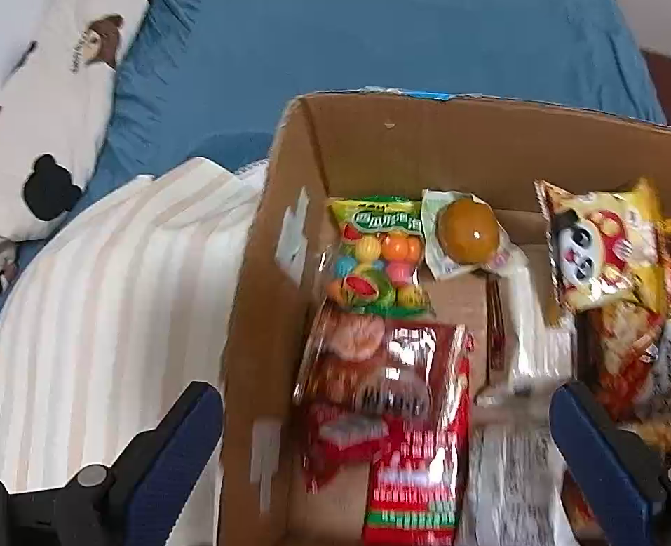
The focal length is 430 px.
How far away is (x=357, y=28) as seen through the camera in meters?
0.934

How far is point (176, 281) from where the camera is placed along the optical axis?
28.2 cm

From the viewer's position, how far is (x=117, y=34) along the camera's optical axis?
0.803 metres

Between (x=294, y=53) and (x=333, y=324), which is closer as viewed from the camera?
(x=333, y=324)

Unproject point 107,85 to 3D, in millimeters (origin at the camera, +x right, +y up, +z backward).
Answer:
(-515, 400, -787)

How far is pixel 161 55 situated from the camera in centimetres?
88.6

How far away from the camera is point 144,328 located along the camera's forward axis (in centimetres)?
27.6

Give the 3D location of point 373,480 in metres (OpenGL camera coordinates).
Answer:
(0.020, -0.126, -0.238)

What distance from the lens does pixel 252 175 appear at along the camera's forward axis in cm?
44.8

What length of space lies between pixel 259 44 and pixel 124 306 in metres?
0.845

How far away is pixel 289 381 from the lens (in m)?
0.250

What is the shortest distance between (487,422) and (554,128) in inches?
6.95

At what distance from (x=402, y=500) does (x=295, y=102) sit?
0.776 feet

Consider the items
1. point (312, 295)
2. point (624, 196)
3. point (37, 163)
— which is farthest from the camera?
point (37, 163)

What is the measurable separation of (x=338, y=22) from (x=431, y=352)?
96.9 centimetres

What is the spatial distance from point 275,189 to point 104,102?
2.662 ft

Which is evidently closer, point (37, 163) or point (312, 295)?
point (312, 295)

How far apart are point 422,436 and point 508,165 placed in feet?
0.573

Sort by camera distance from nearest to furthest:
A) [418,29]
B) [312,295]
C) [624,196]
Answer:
1. [624,196]
2. [312,295]
3. [418,29]

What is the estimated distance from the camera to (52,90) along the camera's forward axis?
0.716 m

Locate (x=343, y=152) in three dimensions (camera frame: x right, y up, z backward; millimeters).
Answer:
(4, 75, -261)

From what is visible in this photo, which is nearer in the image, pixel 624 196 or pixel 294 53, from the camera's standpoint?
pixel 624 196

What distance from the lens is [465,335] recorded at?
251 mm
